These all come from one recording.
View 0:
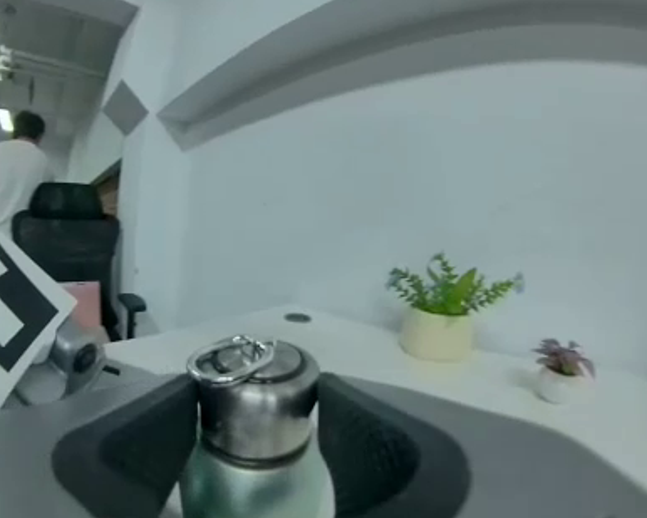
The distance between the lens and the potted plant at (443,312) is 43.6 cm.
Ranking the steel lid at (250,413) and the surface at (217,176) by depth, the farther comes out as the surface at (217,176).
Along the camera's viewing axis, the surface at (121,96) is 79.4 cm out.
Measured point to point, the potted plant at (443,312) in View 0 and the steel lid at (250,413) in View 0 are 41.7 cm apart.
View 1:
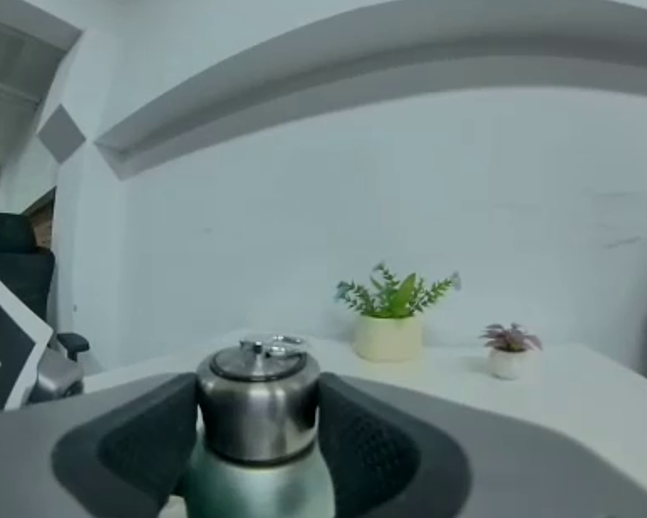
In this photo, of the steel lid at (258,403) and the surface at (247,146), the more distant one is the surface at (247,146).
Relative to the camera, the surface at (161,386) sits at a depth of 7.9 cm.
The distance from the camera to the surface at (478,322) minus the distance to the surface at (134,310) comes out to -30.5 cm.
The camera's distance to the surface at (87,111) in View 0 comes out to 215.7 cm.
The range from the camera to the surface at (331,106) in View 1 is 61.1 cm.
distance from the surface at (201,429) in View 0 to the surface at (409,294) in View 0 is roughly 43.3 cm
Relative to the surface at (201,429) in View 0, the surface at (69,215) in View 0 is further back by 67.0 cm.
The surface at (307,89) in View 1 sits 62.8 cm from the camera.
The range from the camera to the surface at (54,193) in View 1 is 101.7 cm.
